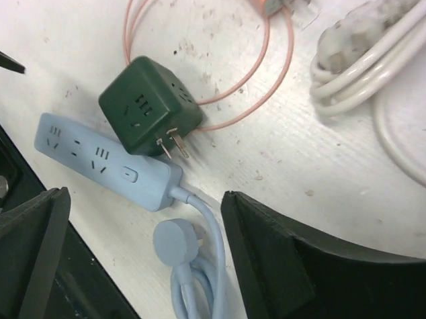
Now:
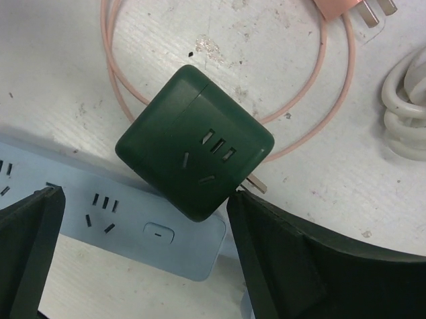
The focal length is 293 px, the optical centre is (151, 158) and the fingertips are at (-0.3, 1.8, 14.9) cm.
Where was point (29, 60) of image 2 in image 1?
[87, 67]
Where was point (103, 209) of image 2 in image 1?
[101, 157]
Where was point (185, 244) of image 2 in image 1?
[144, 182]
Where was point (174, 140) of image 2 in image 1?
[122, 101]
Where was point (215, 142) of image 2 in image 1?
[142, 102]
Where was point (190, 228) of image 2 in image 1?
[147, 170]
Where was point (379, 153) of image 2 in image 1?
[318, 119]
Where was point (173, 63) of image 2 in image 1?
[164, 60]
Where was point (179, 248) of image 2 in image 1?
[140, 185]
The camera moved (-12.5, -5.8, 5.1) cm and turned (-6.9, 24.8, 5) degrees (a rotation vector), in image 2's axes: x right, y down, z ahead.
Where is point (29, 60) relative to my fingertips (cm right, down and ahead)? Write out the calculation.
Same point in image 1: (87, 67)
Lens distortion: small
With the camera's turn undone = (87, 67) rotated by (6.9, -24.8, -5) degrees = (-92, 13)
Parallax in x = -92 - 29 = -121 px
Pixels from centre = -92 - 151 = -243 px
Depth = (focal length * move right - pixels from centre * move ahead) / parallax = (293 * (-12.5) - (-243) * 5.1) / (-121) = (-3662.5 - (-1239.3)) / (-121) = -2423.2 / (-121) = 20.0 cm
Right of the camera = (x - centre x) * depth / focal length = (29 - 151) * 20.0 / 293 = -8.3 cm
Down from the camera = (y - centre y) * depth / focal length = (60 - 158) * 20.0 / 293 = -6.7 cm
Offset = (right, down, depth) - fingertips = (-8.3, -6.7, 20.0) - (-0.3, 1.8, 14.9) = (-8.0, -8.5, 5.1) cm
If I closed now, would that point be between the fingertips? no
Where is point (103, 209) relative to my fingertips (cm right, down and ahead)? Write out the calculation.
Same point in image 1: (101, 157)
Lens distortion: small
With the camera's turn undone = (101, 157) rotated by (6.9, -24.8, -5) degrees = (-53, 129)
Parallax in x = -53 - 103 = -156 px
Pixels from centre = -53 - 151 = -204 px
Depth = (focal length * move right - pixels from centre * move ahead) / parallax = (293 * (-12.5) - (-204) * 5.1) / (-156) = (-3662.5 - (-1040.4)) / (-156) = -2622.1 / (-156) = 16.8 cm
Right of the camera = (x - centre x) * depth / focal length = (103 - 151) * 16.8 / 293 = -2.8 cm
Down from the camera = (y - centre y) * depth / focal length = (209 - 158) * 16.8 / 293 = 2.9 cm
Offset = (right, down, depth) - fingertips = (-2.8, 2.9, 16.8) - (-0.3, 1.8, 14.9) = (-2.5, 1.1, 1.9) cm
If I closed now, would that point be between the fingertips? no
